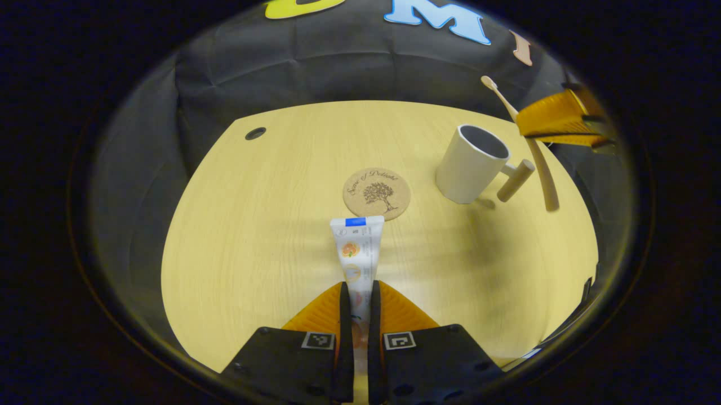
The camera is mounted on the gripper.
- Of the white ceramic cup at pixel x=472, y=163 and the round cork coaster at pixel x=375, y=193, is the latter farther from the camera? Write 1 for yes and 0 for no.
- 1
